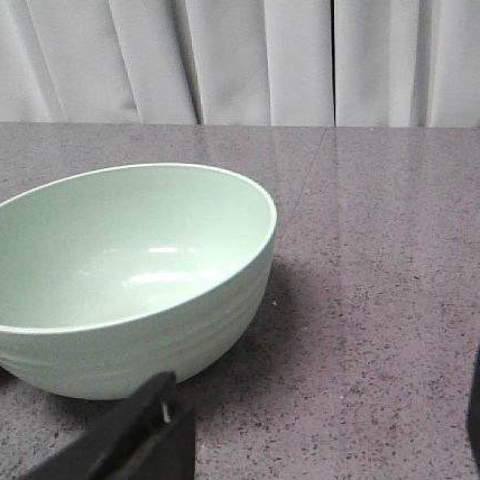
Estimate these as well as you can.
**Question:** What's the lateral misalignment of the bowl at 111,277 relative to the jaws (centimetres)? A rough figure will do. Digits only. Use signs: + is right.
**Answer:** -16

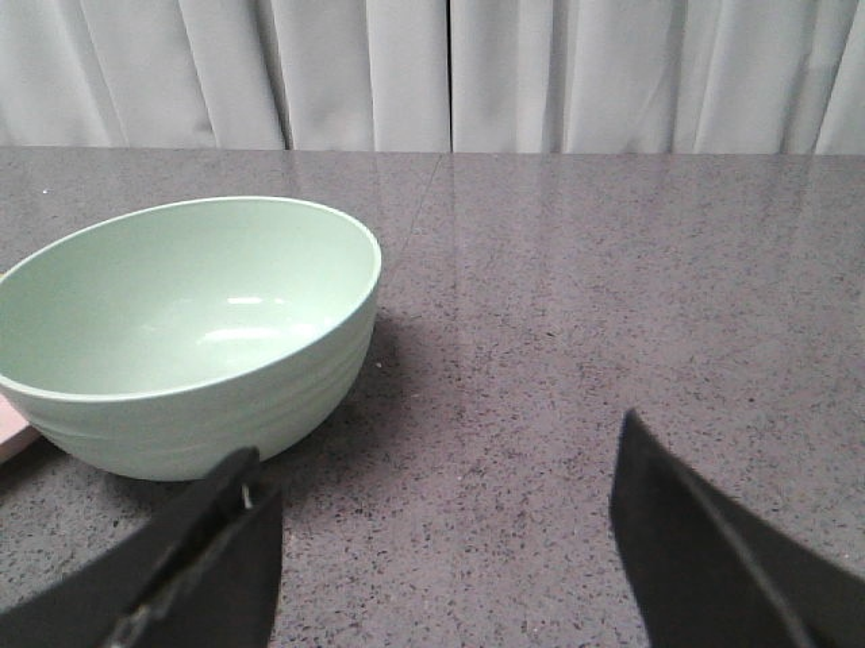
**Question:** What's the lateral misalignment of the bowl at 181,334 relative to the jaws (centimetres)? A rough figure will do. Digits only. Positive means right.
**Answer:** -16

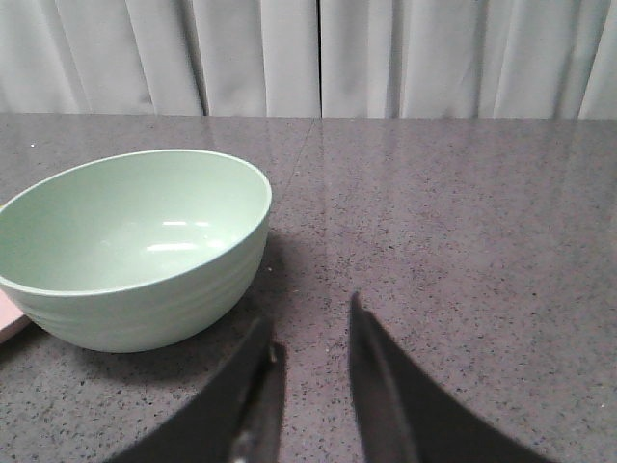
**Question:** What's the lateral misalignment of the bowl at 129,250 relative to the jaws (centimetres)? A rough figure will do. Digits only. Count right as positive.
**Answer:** -16

